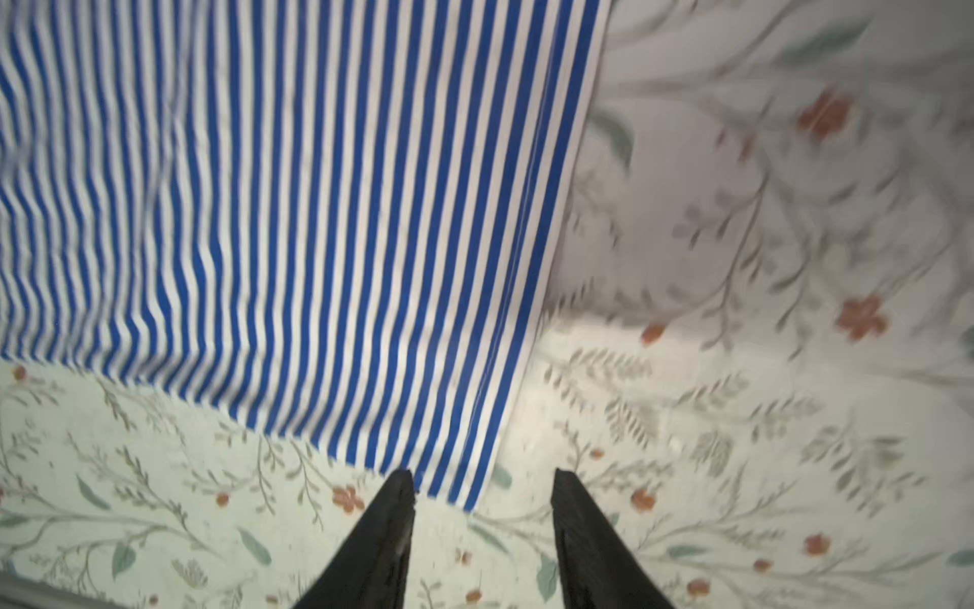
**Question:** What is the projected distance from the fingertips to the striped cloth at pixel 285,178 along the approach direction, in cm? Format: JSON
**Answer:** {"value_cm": 9.5}

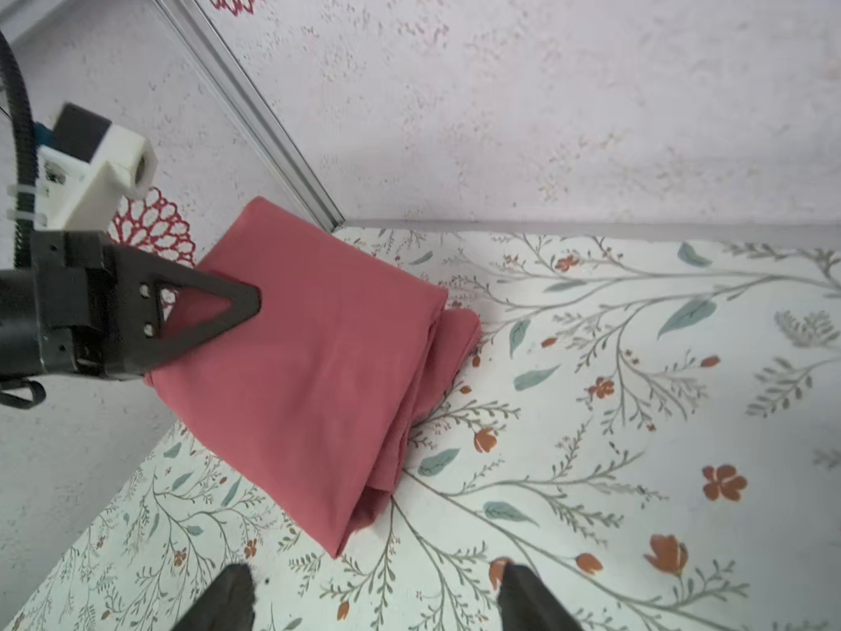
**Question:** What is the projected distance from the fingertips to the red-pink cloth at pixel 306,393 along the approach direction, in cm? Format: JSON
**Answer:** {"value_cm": 15.5}

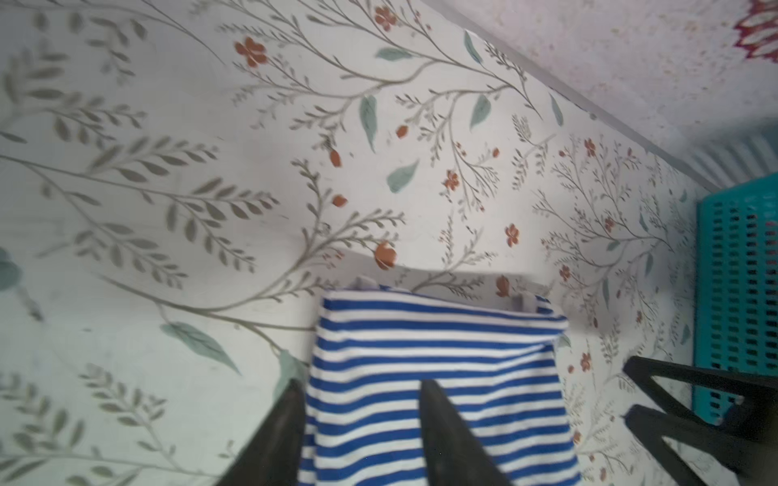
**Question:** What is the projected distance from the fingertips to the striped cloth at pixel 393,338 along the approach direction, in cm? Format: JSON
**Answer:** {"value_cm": 4.8}

